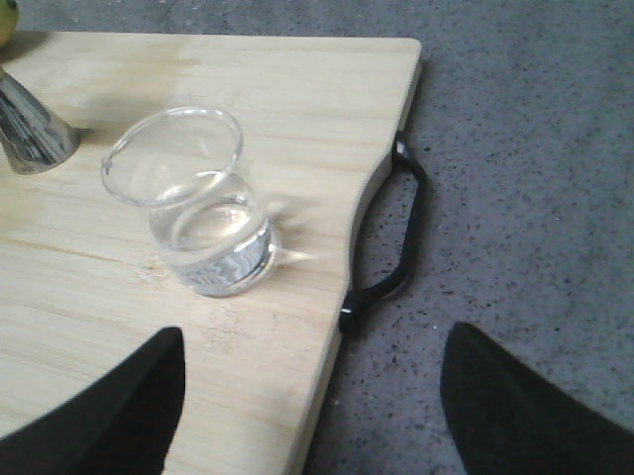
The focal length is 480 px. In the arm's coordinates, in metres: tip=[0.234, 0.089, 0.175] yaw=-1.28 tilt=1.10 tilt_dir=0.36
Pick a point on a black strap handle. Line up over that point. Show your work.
Black strap handle: at (360, 299)
Going straight down, the gripper lands at: (350, 445)
Gap right in the image ≈ 0.009 m
Gap up in the image ≈ 0.048 m
Image right, in the arm's axes = (cos(yaw), sin(yaw)) = (cos(-1.28), sin(-1.28)) = (0.287, -0.958)
Image up, in the arm's axes = (-sin(yaw), cos(yaw)) = (0.958, 0.287)
Move = gap right · image right + gap up · image up = 0.009 · (0.287, -0.958) + 0.048 · (0.958, 0.287) = (0.049, 0.005) m
Goal = tip + move = (0.234, 0.089) + (0.049, 0.005) = (0.283, 0.094) m
Distance to move = √(0.049² + 0.005²) = 0.049 m
Lined up to begin with (within 0.02 m)? 0.049 ≥ 0.02, so no
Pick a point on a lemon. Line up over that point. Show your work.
Lemon: at (10, 15)
Going straight down, the gripper lands at: (350, 445)
Gap right in the image ≈ -0.217 m
Gap up in the image ≈ 0.294 m
Image right, in the arm's axes = (cos(yaw), sin(yaw)) = (cos(-1.28), sin(-1.28)) = (0.287, -0.958)
Image up, in the arm's axes = (-sin(yaw), cos(yaw)) = (0.958, 0.287)
Move = gap right · image right + gap up · image up = -0.217 · (0.287, -0.958) + 0.294 · (0.958, 0.287) = (0.219, 0.292) m
Goal = tip + move = (0.234, 0.089) + (0.219, 0.292) = (0.453, 0.381) m
Distance to move = √(0.219² + 0.292²) = 0.365 m
Lined up to begin with (within 0.02 m)? 0.365 ≥ 0.02, so no
